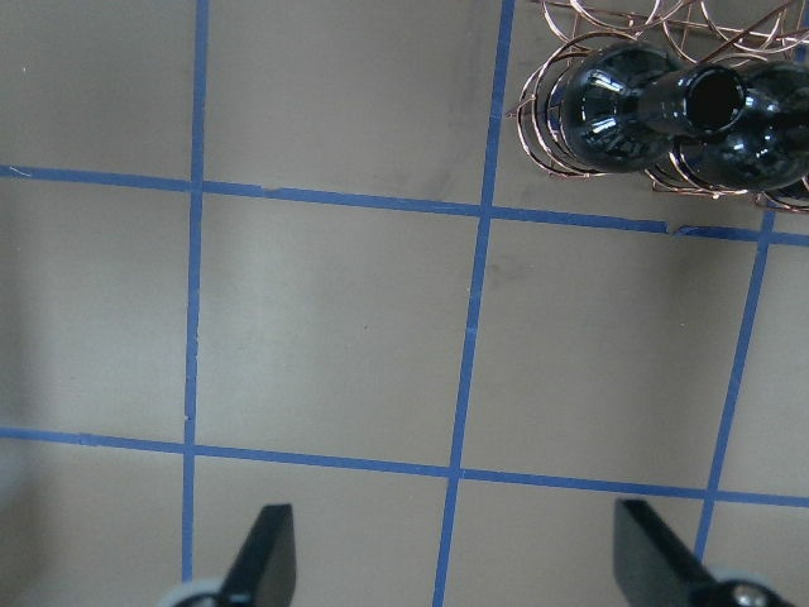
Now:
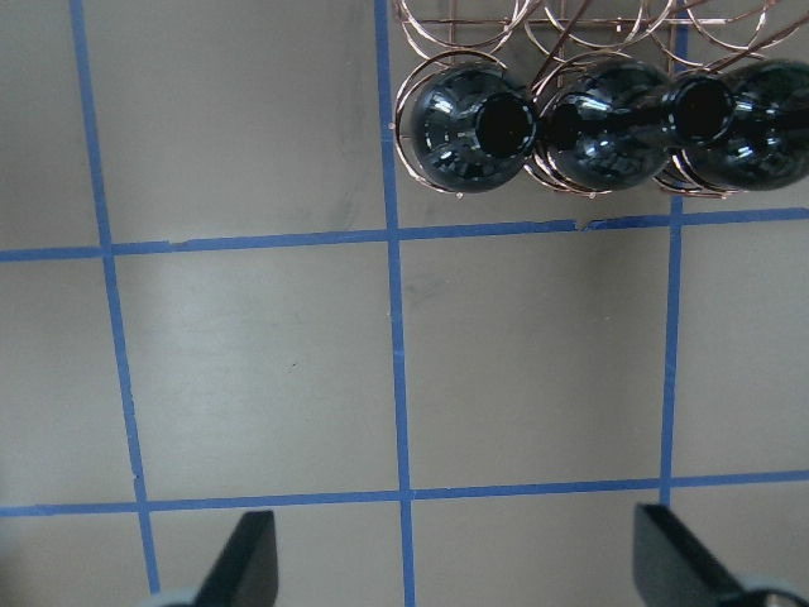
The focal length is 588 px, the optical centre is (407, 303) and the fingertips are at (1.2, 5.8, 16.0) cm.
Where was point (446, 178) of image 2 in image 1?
[589, 153]
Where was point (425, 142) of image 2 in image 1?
[579, 114]
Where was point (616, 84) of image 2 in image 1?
[774, 85]
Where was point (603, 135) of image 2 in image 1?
[768, 131]
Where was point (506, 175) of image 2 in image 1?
[646, 161]
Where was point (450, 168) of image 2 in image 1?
[598, 143]
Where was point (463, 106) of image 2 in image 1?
[632, 85]
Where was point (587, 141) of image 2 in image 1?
[738, 136]
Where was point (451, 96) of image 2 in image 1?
[615, 74]
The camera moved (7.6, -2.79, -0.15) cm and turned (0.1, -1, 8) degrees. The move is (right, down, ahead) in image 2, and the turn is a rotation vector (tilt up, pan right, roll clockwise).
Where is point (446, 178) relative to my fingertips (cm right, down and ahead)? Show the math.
Same point in image 1: (589, 153)
Lens distortion: small
With the camera's turn undone = (589, 153) rotated by (-0.1, 1, -8) degrees = (577, 129)
Parallax in x = 577 - 446 = 131 px
Pixels from centre = 577 - 407 = 170 px
Depth = (focal length * move right - pixels from centre * move ahead) / parallax = (588 * 7.6 - 170 * (-0.15)) / 131 = (4468.8 - (-25.5)) / 131 = 4494.3 / 131 = 34.3 cm
Right of the camera = (x - centre x) * depth / focal length = (446 - 407) * 34.3 / 588 = 2.3 cm
Down from the camera = (y - centre y) * depth / focal length = (178 - 303) * 34.3 / 588 = -7.3 cm
Offset = (right, down, depth) - fingertips = (2.3, -7.3, 34.3) - (1.2, 5.8, 16.0) = (1.1, -13.1, 18.3) cm
Would closing now pinch that exact spot? no
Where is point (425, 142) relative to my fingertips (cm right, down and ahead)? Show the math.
Same point in image 1: (579, 114)
Lens distortion: small
With the camera's turn undone = (579, 114) rotated by (-0.1, 1, -8) degrees = (562, 91)
Parallax in x = 562 - 425 = 137 px
Pixels from centre = 562 - 407 = 155 px
Depth = (focal length * move right - pixels from centre * move ahead) / parallax = (588 * 7.6 - 155 * (-0.15)) / 137 = (4468.8 - (-23.25)) / 137 = 4492.05 / 137 = 32.8 cm
Right of the camera = (x - centre x) * depth / focal length = (425 - 407) * 32.8 / 588 = 1.0 cm
Down from the camera = (y - centre y) * depth / focal length = (142 - 303) * 32.8 / 588 = -9.0 cm
Offset = (right, down, depth) - fingertips = (1.0, -9.0, 32.8) - (1.2, 5.8, 16.0) = (-0.2, -14.8, 16.8) cm
Would closing now pinch that exact spot? no
